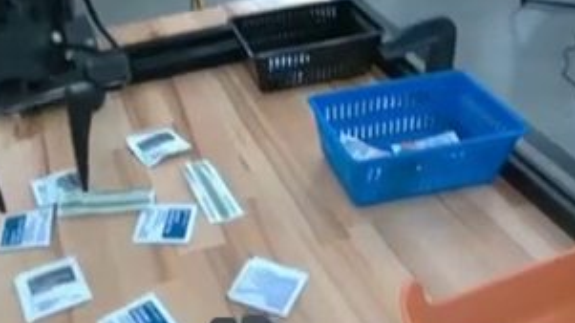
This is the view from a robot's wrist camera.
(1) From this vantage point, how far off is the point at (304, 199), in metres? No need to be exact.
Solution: 0.55
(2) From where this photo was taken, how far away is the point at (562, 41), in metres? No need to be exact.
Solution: 2.72
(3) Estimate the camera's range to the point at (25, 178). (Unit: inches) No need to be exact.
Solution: 23
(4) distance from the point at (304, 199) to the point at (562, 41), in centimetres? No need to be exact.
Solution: 246
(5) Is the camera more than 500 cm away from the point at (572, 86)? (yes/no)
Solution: no
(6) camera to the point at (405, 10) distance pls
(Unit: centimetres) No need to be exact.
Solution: 303
